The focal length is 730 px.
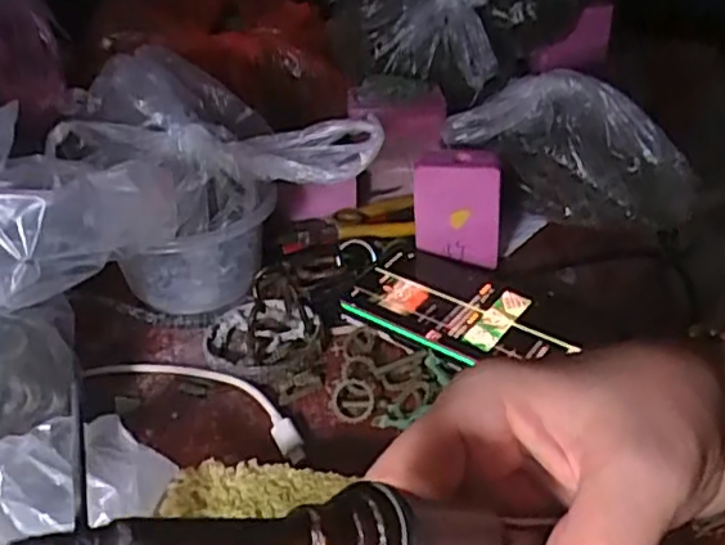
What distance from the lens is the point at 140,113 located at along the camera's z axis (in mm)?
441

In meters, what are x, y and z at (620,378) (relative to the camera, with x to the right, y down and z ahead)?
(0.075, 0.031, 0.213)

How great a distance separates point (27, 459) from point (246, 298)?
0.728 ft

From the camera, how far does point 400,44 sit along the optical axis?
630 mm

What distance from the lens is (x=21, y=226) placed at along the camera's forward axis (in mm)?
255

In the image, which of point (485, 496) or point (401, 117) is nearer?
point (485, 496)

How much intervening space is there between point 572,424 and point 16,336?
241mm

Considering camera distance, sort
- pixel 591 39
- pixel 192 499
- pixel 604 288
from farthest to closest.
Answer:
1. pixel 591 39
2. pixel 604 288
3. pixel 192 499

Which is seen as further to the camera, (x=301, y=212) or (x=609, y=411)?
(x=301, y=212)

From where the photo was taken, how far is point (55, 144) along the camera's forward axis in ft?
1.47

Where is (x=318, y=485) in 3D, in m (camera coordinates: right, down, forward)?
(-0.017, 0.084, 0.286)

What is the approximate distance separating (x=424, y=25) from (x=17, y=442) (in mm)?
492

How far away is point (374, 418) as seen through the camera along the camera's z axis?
14.86 inches

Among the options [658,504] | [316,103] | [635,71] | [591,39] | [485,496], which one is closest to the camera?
[658,504]

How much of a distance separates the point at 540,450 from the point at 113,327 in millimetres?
302

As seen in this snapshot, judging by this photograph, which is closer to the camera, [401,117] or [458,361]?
[458,361]

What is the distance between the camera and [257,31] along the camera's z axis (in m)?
0.60

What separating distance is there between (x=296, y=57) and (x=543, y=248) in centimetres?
25.4

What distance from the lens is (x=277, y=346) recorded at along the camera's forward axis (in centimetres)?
42.3

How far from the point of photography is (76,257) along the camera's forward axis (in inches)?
10.84

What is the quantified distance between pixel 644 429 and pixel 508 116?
38.3 centimetres

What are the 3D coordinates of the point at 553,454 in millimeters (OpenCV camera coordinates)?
(54, 51, 205)

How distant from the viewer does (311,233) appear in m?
0.53
